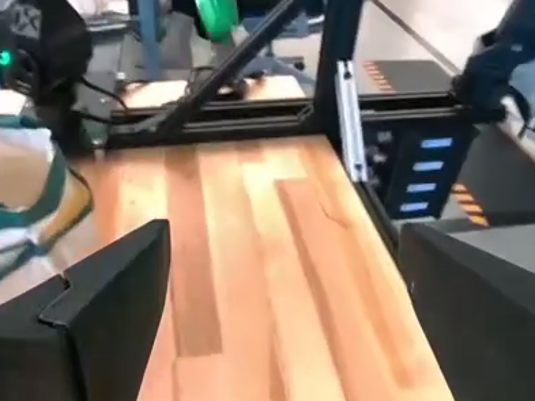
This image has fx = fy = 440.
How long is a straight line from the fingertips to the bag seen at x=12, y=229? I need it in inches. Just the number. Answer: 10.7
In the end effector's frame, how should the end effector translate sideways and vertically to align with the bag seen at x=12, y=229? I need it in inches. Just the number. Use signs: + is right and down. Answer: -7.0, 3.6
